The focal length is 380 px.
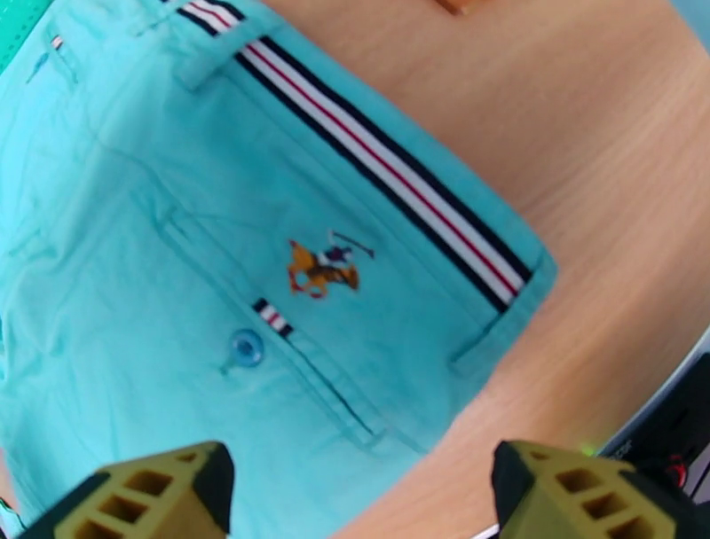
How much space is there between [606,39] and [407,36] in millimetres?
106

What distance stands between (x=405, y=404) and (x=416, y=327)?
3.3 centimetres

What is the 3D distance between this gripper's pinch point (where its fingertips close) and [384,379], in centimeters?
5.5

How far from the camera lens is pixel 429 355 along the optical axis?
14.0cm

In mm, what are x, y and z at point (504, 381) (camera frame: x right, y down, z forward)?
(60, 45, 150)

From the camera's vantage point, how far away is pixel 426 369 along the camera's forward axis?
0.463 ft

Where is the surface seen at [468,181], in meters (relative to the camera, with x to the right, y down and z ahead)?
(0.038, -0.036, 0.135)

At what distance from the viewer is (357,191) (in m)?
0.139

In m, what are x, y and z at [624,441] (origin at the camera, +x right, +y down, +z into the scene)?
(0.139, 0.089, 0.148)

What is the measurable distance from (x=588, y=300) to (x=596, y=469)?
0.315 feet

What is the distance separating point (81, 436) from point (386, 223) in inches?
9.49

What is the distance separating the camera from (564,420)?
15.1 centimetres

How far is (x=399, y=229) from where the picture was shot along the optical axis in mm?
138

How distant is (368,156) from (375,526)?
0.182 m

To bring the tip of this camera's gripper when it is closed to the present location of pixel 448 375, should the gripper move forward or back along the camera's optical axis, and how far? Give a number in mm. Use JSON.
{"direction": "forward", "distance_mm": 51}

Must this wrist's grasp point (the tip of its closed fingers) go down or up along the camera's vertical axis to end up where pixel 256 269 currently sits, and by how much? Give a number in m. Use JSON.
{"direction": "up", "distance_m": 0.052}

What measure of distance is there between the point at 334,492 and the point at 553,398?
0.370ft

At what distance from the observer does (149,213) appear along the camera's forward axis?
0.146m

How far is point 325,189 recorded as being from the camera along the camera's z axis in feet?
0.461

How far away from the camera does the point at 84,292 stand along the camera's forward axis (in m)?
0.154

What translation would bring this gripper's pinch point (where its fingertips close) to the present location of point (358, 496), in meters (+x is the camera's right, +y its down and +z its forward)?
(-0.006, 0.056, 0.068)

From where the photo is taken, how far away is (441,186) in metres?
0.136
